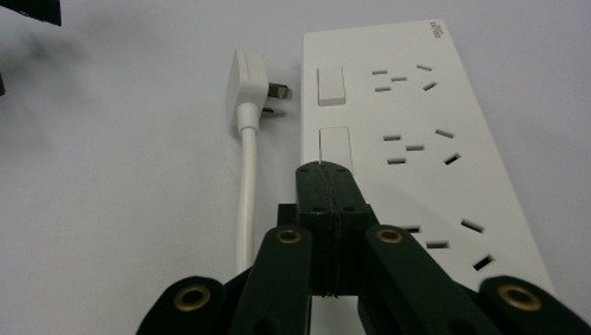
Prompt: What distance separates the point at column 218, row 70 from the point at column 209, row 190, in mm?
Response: 101

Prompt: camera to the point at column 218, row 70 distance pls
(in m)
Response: 0.223

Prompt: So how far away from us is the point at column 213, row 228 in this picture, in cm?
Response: 15.6

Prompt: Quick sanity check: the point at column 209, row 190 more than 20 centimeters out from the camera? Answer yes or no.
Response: no

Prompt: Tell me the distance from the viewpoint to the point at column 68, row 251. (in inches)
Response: 6.3

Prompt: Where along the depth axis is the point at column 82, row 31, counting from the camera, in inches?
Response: 11.0

